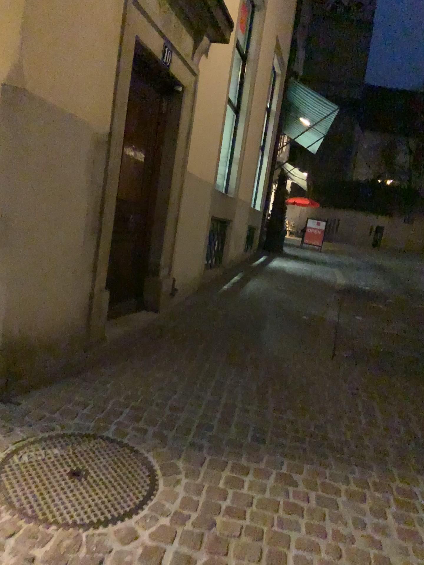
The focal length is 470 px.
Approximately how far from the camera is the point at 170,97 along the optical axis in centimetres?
462

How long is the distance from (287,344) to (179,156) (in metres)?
2.22

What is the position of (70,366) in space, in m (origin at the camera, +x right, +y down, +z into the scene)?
(-0.95, 0.61, 3.16)

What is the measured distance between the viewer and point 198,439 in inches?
101

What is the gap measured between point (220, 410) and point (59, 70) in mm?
2208

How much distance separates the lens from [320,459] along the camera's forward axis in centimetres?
250

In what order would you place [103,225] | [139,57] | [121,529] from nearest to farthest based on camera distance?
[121,529]
[103,225]
[139,57]

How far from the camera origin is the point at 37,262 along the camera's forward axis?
2.70 meters

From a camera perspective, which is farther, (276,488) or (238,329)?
(238,329)

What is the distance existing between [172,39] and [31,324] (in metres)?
2.93

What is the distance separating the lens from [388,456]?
2.60 m

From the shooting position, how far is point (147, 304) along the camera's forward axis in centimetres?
485

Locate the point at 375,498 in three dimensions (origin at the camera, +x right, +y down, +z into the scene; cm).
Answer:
(77, 104, 220)

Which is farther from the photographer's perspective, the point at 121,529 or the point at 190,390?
the point at 190,390

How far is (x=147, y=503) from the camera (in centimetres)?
199

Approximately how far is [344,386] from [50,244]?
235 cm

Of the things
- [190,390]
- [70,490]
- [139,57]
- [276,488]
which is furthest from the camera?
[139,57]

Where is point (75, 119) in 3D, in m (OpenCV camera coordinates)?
(-0.83, -0.96, 2.87)

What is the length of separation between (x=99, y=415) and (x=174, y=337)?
5.07ft

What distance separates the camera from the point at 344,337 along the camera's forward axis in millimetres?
4844

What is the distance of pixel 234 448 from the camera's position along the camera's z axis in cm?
251

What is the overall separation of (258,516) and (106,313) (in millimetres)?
2566

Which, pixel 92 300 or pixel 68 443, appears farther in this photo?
pixel 92 300
